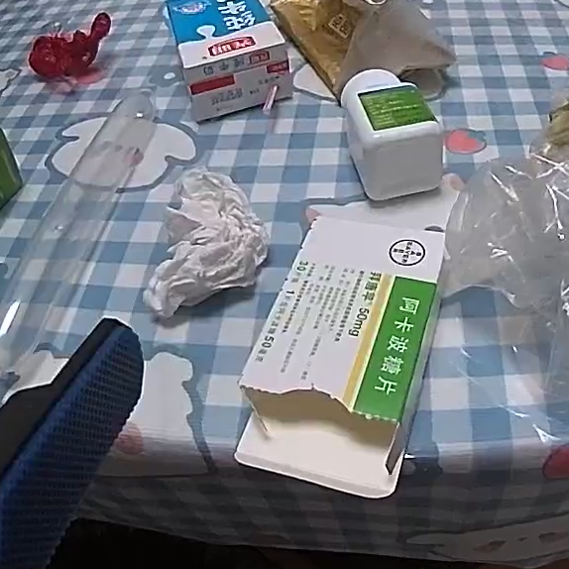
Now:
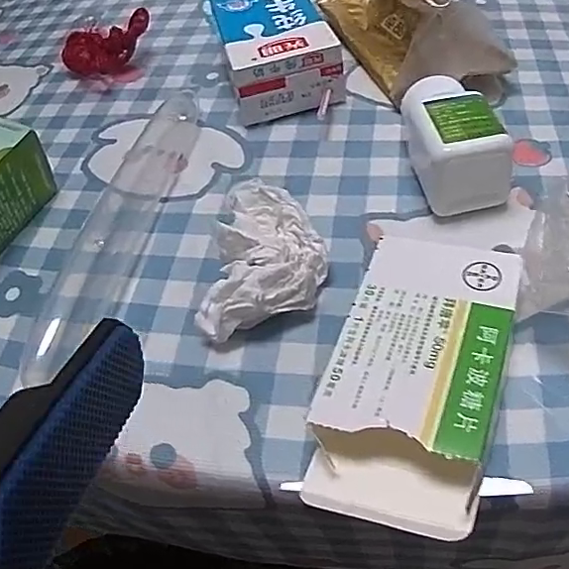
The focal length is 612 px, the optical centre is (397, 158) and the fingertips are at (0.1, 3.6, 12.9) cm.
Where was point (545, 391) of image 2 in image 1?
[470, 361]
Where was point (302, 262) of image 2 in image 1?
[242, 242]
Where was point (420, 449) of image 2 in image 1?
[343, 410]
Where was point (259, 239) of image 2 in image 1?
[202, 221]
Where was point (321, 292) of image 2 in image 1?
[261, 271]
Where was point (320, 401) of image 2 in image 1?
[251, 367]
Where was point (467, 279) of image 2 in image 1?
[393, 254]
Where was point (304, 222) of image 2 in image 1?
[245, 206]
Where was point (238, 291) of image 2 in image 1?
[182, 269]
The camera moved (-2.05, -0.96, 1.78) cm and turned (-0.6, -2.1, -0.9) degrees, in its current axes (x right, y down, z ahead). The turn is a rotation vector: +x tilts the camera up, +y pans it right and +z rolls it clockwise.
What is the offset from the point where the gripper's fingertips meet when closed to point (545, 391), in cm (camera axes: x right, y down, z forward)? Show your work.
In image 1: (470, 361)
Lens distortion: too large to triangulate
Depth by eye ≈ 22.0 cm
Right of the camera ≈ 5.7 cm
Down from the camera ≈ 9.0 cm
From the fingertips = (right, down, depth) − fingertips = (5.7, 9.0, 22.0) − (0.1, 3.6, 12.9) = (5.6, 5.4, 9.1) cm
Would closing now pinch that exact spot? no
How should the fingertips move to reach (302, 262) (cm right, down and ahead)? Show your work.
In image 1: (242, 242)
Lens distortion: too large to triangulate
Depth by eye ≈ 25.3 cm
Right of the camera = (x − centre x) × depth / focal length = (302 − 397) × 25.3 / 612 = -3.9 cm
Down from the camera = (y − centre y) × depth / focal length = (262 − 158) × 25.3 / 612 = 4.3 cm
From the fingertips = (right, down, depth) − fingertips = (-3.9, 4.3, 25.3) − (0.1, 3.6, 12.9) = (-4.0, 0.7, 12.4) cm
Would closing now pinch that exact spot? no
